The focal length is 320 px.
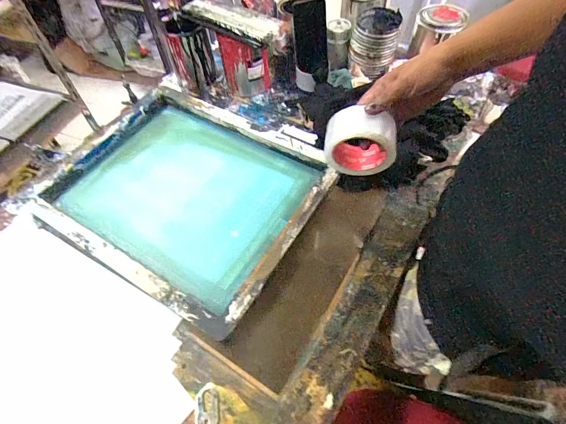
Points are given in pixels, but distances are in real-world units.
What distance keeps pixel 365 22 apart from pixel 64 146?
6.364 ft

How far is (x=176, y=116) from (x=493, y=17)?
0.636 meters

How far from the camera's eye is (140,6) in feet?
5.433

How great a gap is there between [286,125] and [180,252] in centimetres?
37.8

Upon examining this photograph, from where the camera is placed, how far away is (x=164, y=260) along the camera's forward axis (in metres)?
0.555

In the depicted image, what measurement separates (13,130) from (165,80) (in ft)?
3.136

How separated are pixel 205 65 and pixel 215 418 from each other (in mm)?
768

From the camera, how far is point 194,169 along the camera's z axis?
26.94 inches

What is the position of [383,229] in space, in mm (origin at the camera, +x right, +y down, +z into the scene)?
(188, 33, 598)

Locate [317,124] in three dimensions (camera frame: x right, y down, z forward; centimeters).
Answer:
(7.9, -19.9, 72.7)

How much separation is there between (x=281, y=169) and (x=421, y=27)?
18.60 inches

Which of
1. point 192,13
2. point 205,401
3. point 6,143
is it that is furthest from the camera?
point 6,143

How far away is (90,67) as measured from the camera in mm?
2325

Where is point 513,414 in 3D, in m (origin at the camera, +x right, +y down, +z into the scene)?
(0.379, 0.335, 0.528)

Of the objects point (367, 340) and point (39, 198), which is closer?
point (367, 340)

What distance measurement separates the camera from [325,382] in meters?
0.462

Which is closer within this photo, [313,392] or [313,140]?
[313,392]

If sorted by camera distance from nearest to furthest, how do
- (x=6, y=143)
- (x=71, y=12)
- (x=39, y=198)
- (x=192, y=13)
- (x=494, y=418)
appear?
1. (x=494, y=418)
2. (x=39, y=198)
3. (x=192, y=13)
4. (x=6, y=143)
5. (x=71, y=12)

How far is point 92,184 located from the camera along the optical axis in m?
0.655

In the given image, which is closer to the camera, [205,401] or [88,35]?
[205,401]

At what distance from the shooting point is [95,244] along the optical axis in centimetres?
56.4

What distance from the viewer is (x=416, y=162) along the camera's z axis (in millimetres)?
636

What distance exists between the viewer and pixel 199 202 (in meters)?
0.642
